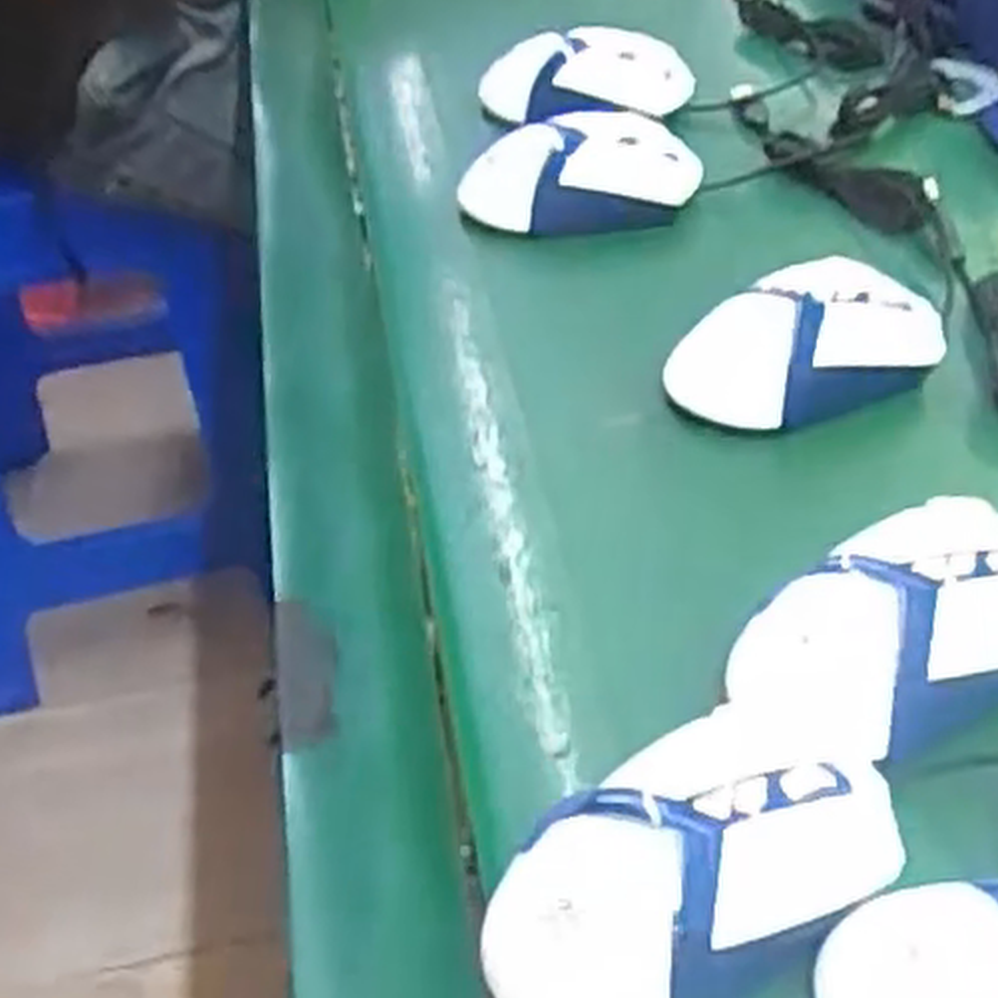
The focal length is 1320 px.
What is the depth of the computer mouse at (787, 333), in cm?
57.3
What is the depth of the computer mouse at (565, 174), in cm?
69.1
